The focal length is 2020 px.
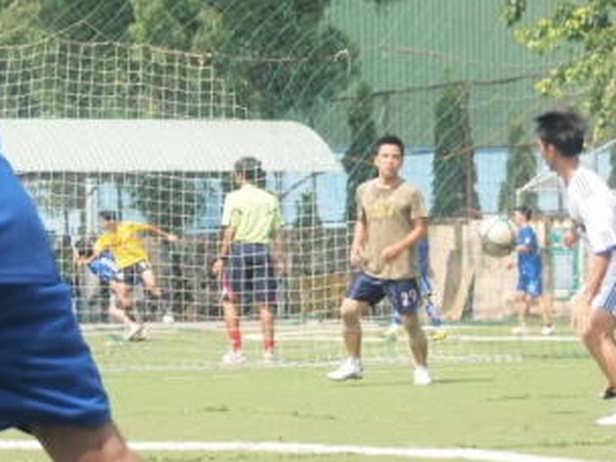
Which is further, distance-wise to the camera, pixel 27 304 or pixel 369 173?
pixel 369 173

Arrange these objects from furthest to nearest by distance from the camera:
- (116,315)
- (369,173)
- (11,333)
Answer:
(369,173), (116,315), (11,333)

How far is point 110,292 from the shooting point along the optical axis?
85.1 feet

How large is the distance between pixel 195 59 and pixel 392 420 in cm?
1621

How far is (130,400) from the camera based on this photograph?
45.2 feet

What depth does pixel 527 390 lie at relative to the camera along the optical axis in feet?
47.0

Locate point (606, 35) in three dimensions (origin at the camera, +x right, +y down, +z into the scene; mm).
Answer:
(4436, -2902, 29912)

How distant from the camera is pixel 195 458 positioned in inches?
376

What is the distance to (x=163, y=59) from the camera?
86.3 ft

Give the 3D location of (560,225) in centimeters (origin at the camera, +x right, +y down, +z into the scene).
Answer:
(415, -8, 3325)

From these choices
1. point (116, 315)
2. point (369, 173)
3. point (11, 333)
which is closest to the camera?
point (11, 333)

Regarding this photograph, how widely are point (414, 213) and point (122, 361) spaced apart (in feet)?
16.0

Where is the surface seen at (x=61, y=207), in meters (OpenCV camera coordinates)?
(-3.30, -0.31, 27.04)

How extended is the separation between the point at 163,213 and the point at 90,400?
22.6m

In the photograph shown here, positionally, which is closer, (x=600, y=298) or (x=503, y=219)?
(x=600, y=298)

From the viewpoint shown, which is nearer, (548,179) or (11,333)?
(11,333)

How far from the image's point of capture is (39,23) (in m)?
26.2

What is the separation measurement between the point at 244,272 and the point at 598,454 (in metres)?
10.8

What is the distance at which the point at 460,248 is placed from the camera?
33474 mm

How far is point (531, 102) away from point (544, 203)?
8.18 ft

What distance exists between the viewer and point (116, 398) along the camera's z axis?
46.0ft

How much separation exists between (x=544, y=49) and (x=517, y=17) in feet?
5.80

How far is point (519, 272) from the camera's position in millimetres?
29775
